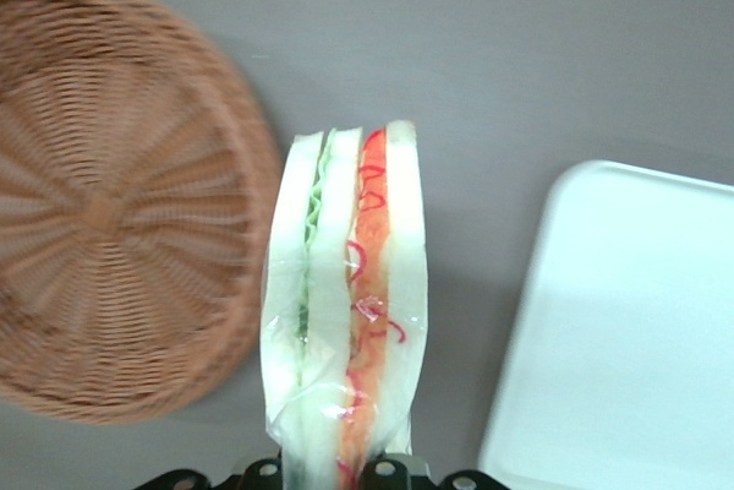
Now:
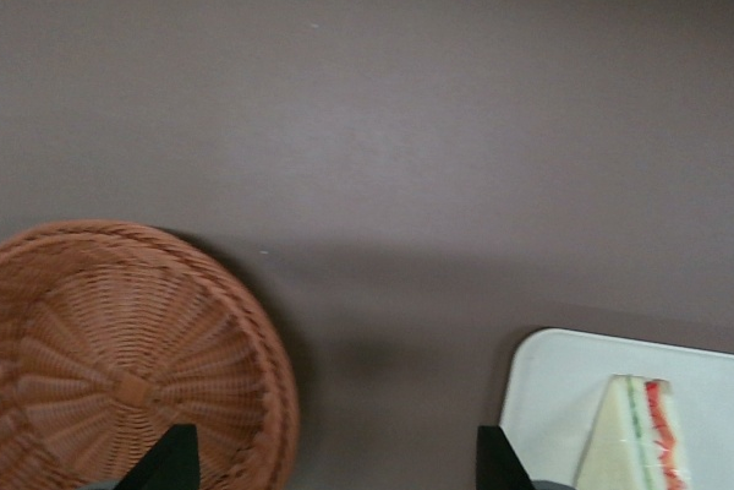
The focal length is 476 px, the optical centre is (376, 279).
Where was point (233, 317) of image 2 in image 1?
[222, 129]
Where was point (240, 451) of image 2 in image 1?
[219, 298]
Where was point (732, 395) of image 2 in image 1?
out of view
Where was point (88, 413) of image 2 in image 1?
[52, 240]
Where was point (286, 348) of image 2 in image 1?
hidden
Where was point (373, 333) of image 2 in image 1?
hidden
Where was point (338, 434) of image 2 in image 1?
hidden
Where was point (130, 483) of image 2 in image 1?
on the gripper
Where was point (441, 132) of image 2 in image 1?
out of view
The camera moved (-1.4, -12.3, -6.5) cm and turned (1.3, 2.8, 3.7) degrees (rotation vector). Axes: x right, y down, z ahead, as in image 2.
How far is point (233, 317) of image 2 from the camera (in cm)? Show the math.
Match in image 1: (222, 129)
Lens distortion: small
Without the rotation = (222, 129) rotated by (-1.3, -2.8, -3.7) degrees = (188, 149)
Disparity in y = 149 − 317 = -168 px
Pixels from centre = 149 − 279 = -130 px
Depth = (focal length × move down − pixels from centre × move ahead) ÷ disparity = (476 × (-12.3) − (-130) × (-6.5)) ÷ (-168) = (-5854.8 − 845) ÷ (-168) = -6699.8 ÷ (-168) = 39.9 cm
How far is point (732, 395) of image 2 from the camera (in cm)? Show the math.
Match in image 1: out of view, so can't triangulate
Depth by eye ≈ 40.8 cm
